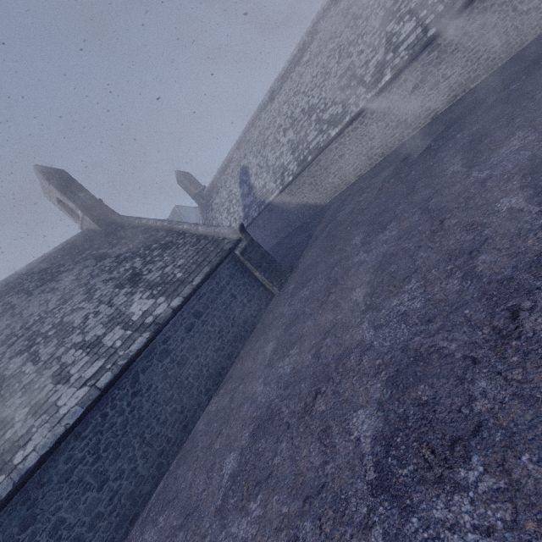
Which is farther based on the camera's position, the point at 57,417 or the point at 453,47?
the point at 453,47

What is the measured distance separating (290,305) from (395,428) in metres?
6.39

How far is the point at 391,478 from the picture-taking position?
310 cm

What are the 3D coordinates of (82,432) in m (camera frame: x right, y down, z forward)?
(-4.82, 4.13, 6.93)

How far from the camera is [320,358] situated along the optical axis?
5.90 meters

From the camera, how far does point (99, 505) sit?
260 inches

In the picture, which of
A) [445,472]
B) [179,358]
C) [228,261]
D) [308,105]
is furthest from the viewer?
[308,105]

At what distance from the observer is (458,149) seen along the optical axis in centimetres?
839

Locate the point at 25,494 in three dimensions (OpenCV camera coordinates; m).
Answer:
(-5.46, 4.99, 6.03)

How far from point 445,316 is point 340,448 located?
8.31 ft

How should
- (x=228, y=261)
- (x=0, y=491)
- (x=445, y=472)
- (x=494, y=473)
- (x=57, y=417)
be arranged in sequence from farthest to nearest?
(x=228, y=261) → (x=57, y=417) → (x=0, y=491) → (x=445, y=472) → (x=494, y=473)

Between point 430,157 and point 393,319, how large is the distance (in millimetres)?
7662

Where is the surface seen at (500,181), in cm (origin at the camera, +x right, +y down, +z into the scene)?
(473, -184, 557)

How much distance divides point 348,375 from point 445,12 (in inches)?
599

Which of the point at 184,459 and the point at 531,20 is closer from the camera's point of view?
the point at 184,459

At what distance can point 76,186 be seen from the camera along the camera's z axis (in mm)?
14672

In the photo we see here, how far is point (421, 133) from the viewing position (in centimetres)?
1320

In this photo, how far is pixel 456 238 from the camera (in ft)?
17.5

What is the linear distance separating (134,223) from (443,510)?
15.5m

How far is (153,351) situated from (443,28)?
1691 centimetres

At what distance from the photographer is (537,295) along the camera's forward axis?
3340 millimetres

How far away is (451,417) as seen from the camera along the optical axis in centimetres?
309

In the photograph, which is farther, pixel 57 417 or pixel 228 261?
pixel 228 261
